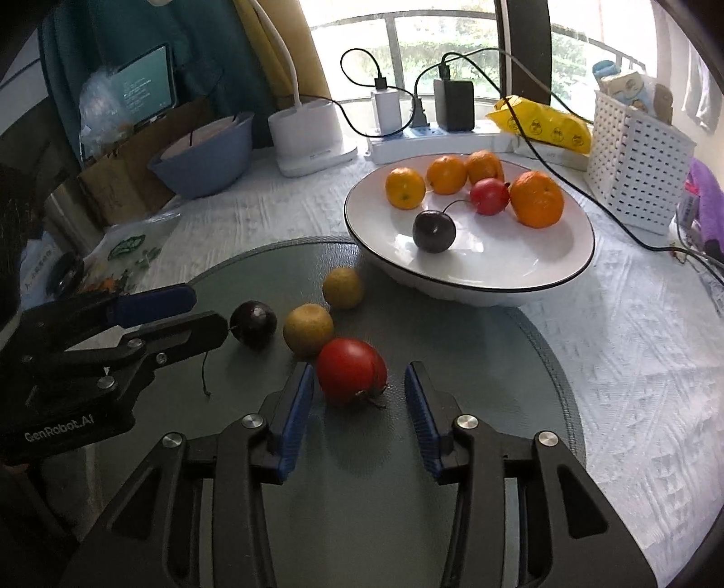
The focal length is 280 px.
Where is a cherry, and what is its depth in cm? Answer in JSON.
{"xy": [254, 324], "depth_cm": 14.3}
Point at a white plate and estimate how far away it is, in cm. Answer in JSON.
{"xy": [452, 289], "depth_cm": 12.2}
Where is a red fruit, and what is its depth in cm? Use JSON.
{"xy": [350, 375], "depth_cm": 11.1}
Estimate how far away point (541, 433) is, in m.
0.065
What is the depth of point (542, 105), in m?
0.225
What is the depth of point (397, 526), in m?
0.086
